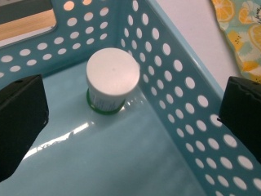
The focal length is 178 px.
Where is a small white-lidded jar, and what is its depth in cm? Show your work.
Pixel: (112, 80)
Opposite edges: (86, 79), (139, 79)
Span in pixels = 139 - 86 = 53 px
Physical span ≈ 3.8 cm
Distance = focal length * physical span / span in pixels = 178 * 3.8 / 53 = 12.8 cm
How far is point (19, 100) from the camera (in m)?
0.069
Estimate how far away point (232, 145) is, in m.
0.112
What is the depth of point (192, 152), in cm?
15.5
